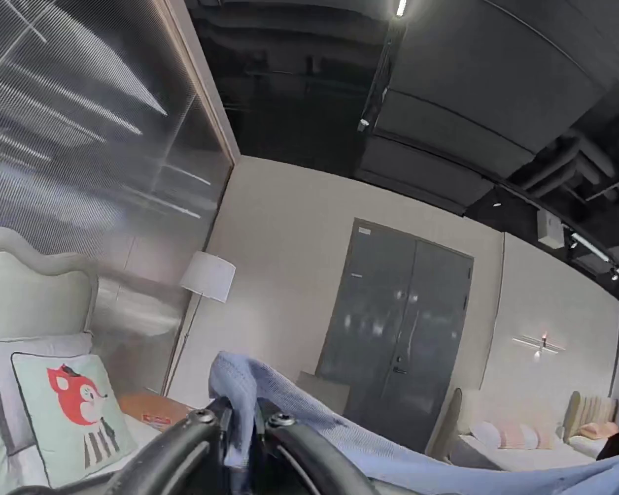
**the spot at (x=262, y=195) vs the spot at (x=154, y=97), which is further away**
spot at (x=262, y=195)

**how far away is the spot at (x=58, y=147) from the camera in this shot
(in centimetres) Just the number.**
76

**Taking the spot at (x=384, y=63) as the reference, how far behind it is the spot at (x=309, y=321) in depth, in centimetres? Just the number.**
109

**Find the depth of the spot at (x=142, y=213). (in centimetres) Just the number.**
148

**Any idea how far the spot at (x=142, y=213) is from the spot at (x=154, y=97), in centimetres? Just the number.**
71

**Tell me the distance between the camera and the spot at (x=394, y=269). (in centimetres) Just the number.**
279

